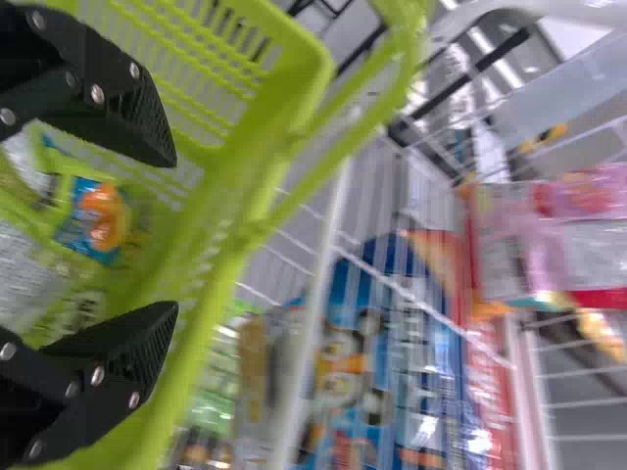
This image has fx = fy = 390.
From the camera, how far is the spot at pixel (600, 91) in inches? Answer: I'd say 74.8 in.
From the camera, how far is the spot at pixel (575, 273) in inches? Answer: I'd say 12.5 in.
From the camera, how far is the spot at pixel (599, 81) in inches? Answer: I'd say 74.9 in.
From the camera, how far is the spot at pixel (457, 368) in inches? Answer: I'd say 14.0 in.
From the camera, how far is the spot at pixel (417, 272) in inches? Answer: I'd say 15.4 in.
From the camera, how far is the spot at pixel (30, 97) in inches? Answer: I'd say 3.7 in.
